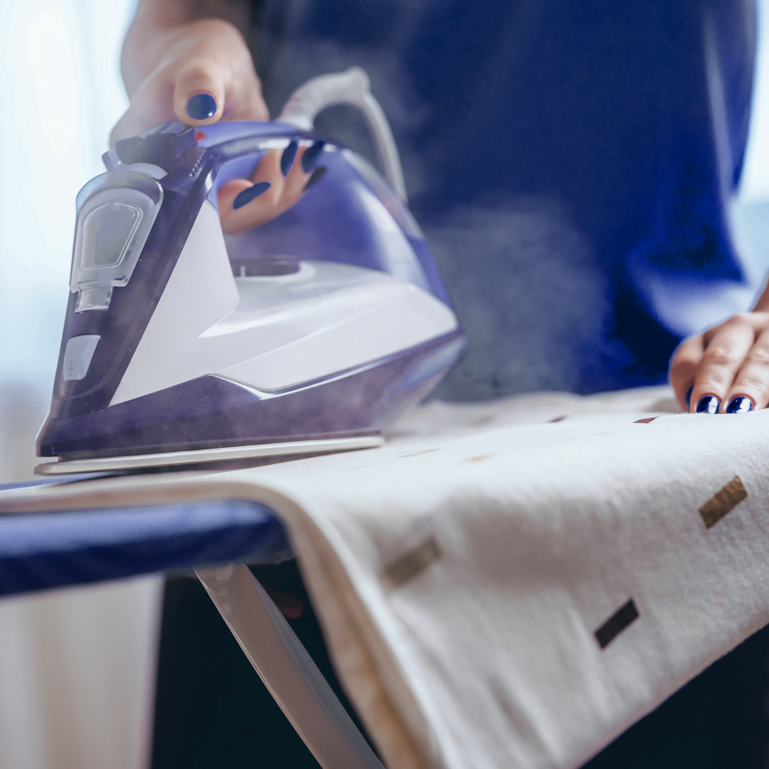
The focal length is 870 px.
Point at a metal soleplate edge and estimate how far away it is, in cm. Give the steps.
Position in the image: (207, 457)
Opposite edges: (34, 469), (382, 441)
Span in pixels = √((382 − 34)² + (469 − 441)²) = 349 px
Physical span ≈ 19.7 cm
Depth = focal length × physical span / span in pixels = 870 × 19.7 / 349 = 49.1 cm
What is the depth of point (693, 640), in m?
0.403
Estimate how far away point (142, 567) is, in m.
0.326
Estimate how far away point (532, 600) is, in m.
0.363
